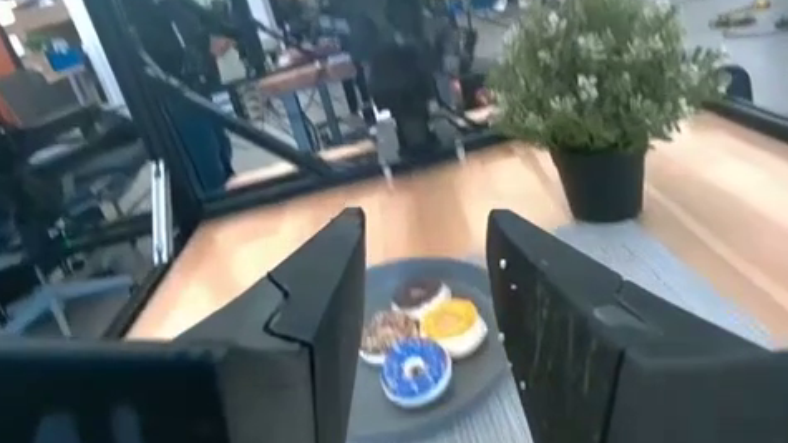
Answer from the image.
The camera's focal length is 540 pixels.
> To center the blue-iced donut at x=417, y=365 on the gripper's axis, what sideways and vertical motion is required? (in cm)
right by 1.9 centimetres / down by 20.8 centimetres
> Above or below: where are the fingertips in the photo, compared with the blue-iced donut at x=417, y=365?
above
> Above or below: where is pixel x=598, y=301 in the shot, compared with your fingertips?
below
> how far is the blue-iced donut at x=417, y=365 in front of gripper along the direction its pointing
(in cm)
20.3 centimetres
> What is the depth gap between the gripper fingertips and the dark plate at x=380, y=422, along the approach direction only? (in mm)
171 millimetres
